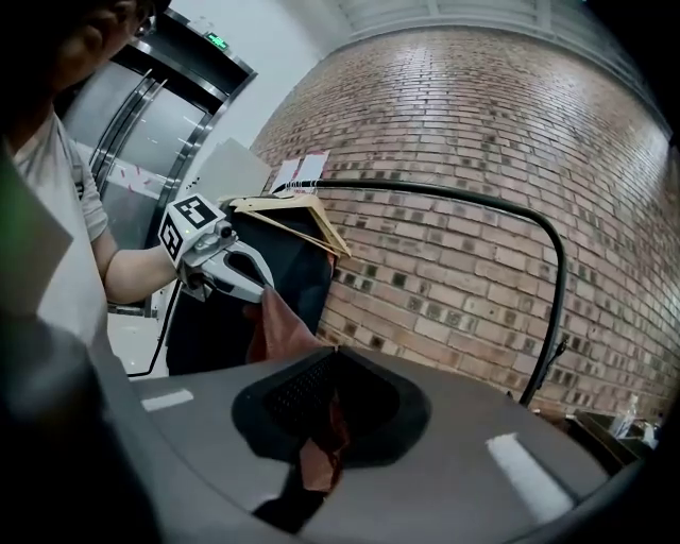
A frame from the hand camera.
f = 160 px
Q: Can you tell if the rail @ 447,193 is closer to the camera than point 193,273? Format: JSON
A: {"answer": false}
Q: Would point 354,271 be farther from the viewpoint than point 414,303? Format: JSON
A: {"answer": true}
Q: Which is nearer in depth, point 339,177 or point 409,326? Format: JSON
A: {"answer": "point 409,326"}
